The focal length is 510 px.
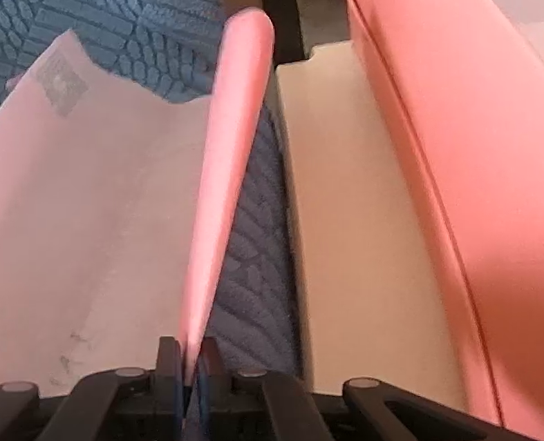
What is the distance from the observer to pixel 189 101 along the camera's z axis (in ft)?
0.945

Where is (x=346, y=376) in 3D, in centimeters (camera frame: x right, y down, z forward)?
(3.0, 5.9, 18.8)

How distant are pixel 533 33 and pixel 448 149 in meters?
0.196

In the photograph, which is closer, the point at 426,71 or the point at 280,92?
the point at 426,71

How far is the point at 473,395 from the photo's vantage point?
162mm

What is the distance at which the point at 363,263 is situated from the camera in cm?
21.7

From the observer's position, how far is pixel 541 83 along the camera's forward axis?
9.8 cm

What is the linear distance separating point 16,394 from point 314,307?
0.144 m

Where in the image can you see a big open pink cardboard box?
(518, 213)

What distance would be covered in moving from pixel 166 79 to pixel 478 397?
0.786 ft

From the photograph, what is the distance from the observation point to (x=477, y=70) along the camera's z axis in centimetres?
13.1

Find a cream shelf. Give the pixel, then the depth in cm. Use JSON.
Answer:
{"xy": [352, 228], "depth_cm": 22.8}

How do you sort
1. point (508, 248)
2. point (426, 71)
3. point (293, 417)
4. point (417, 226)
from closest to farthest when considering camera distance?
point (293, 417)
point (508, 248)
point (426, 71)
point (417, 226)

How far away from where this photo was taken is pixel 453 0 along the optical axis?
13.5 cm

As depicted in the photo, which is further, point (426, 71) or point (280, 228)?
point (280, 228)

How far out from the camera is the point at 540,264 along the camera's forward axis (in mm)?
112

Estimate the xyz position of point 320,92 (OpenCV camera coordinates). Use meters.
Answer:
(0.029, -0.072, 0.283)

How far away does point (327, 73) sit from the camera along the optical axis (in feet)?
0.958

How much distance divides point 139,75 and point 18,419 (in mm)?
263
